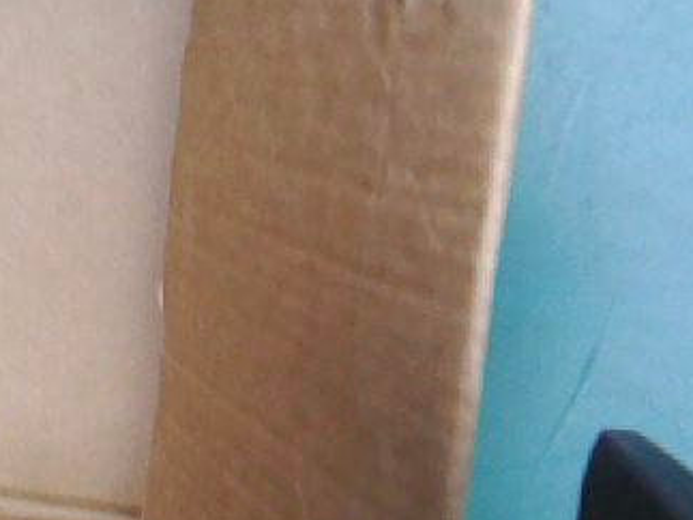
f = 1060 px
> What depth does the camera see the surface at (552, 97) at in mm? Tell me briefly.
Looks like 235 mm.
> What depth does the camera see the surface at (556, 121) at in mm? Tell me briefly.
Looks like 236 mm.
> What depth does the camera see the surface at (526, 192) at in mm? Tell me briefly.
Looks like 239 mm.
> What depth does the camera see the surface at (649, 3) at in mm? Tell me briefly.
Looks like 230 mm.
